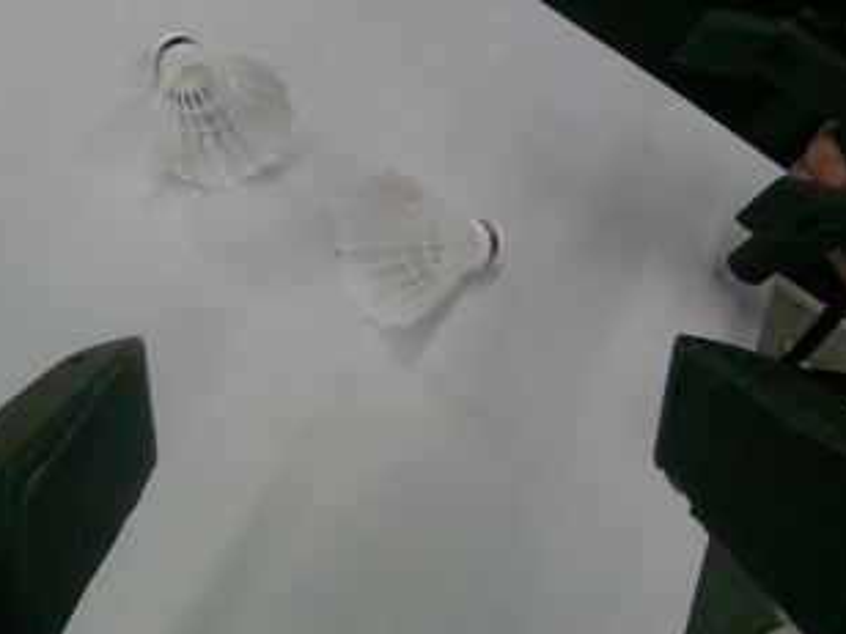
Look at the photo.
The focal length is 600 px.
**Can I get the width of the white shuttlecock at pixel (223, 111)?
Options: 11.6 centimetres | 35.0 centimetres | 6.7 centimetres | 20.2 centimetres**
6.7 centimetres

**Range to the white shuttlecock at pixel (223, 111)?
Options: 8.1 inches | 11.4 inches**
11.4 inches

